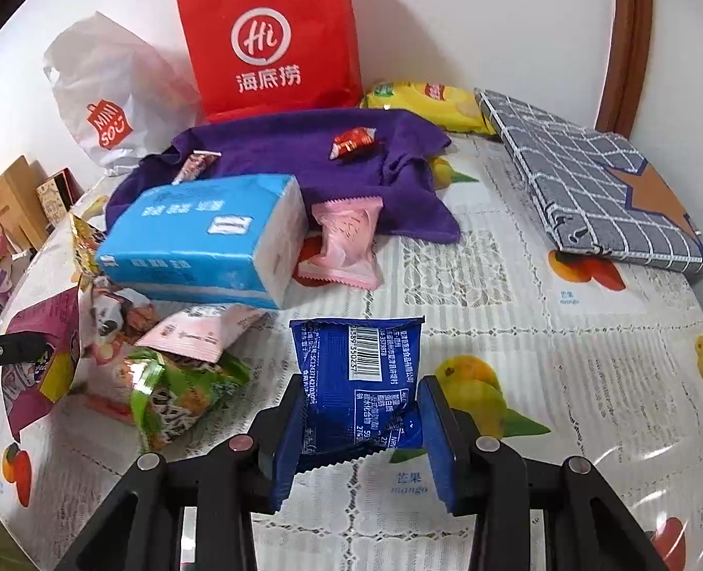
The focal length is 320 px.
**Between the surface at column 488, row 440 and the surface at column 539, row 422, how far is it in cm? Format: JSON**
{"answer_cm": 10.4}

**distance camera the surface at column 326, row 527
I need it in cm. Format: JSON**
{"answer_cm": 11.7}

**distance from camera to the surface at column 443, row 428 in cm? Format: JSON**
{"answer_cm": 7.8}

**How far do you reckon the surface at column 591, row 237 is from the surface at column 467, row 359 in cm? Format: JSON**
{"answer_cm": 15.4}

**From the camera, how far is the surface at column 539, row 422 in cm? Format: JSON**
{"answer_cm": 14.1}

**what depth is the surface at column 488, row 440 at
I need it in cm. Format: JSON**
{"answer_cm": 7.0}

**Would the surface at column 591, row 237 be farther from the viewpoint than the surface at column 128, row 99? Format: JSON**
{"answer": false}

